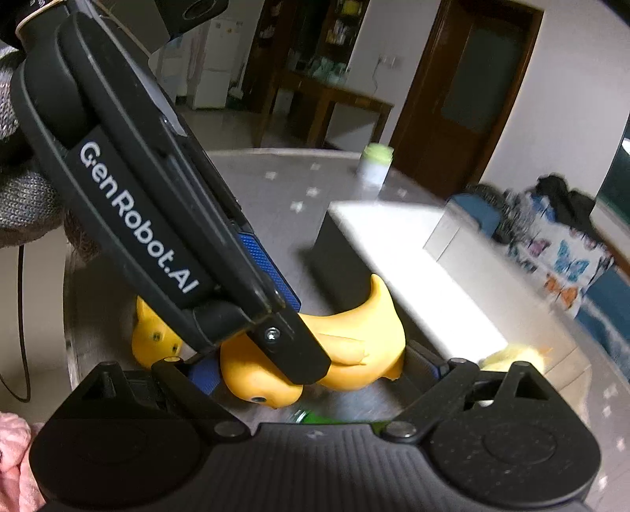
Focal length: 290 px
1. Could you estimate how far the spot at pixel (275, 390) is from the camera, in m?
Close to 0.106 m.
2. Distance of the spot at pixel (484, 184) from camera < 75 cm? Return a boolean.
false
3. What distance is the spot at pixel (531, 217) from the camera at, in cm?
120.1 cm or so.
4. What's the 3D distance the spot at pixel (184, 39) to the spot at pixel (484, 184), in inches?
approx 159.0 in
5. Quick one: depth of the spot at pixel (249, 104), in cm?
Roughly 366.9 cm.
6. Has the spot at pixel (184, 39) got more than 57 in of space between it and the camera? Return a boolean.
true
